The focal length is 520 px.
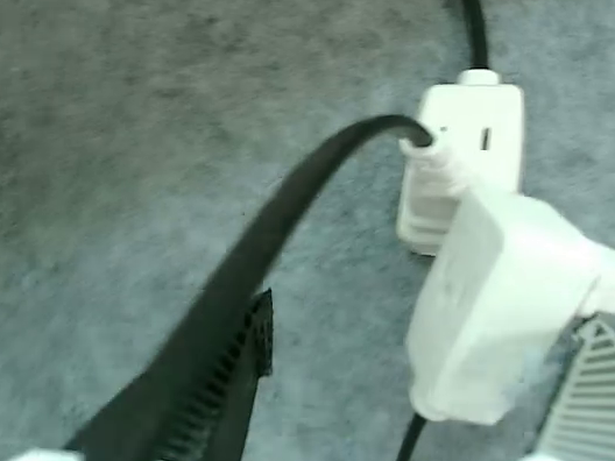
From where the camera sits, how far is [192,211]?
0.191 m

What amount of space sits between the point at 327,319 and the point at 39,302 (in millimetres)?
113

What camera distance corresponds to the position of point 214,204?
19.0 centimetres

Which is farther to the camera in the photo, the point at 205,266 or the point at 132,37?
the point at 132,37

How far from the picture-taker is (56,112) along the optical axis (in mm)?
212

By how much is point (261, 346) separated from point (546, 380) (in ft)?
0.292

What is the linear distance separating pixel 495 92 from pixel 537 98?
1.06 inches

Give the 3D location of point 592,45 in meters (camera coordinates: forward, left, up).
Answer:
(0.168, -0.090, 0.058)

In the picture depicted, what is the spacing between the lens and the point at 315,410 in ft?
0.557

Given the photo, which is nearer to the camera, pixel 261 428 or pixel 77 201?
pixel 261 428

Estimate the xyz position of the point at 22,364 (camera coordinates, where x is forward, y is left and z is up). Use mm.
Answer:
(198, 108, -51)

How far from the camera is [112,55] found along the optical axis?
21.0cm

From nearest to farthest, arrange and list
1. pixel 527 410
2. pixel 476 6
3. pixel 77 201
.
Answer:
1. pixel 527 410
2. pixel 476 6
3. pixel 77 201

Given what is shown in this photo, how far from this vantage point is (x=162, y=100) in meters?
0.202

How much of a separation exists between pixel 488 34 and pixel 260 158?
87 mm

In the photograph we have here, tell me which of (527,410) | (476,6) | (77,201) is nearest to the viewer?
(527,410)

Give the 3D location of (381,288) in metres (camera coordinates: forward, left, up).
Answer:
(0.171, -0.024, -0.019)

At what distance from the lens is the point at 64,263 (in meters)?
0.201

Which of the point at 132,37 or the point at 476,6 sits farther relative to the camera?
the point at 132,37

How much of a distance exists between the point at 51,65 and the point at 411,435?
0.647 ft

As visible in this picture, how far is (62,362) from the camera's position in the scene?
0.637 feet

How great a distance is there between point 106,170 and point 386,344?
0.124 meters

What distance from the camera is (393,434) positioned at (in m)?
0.163
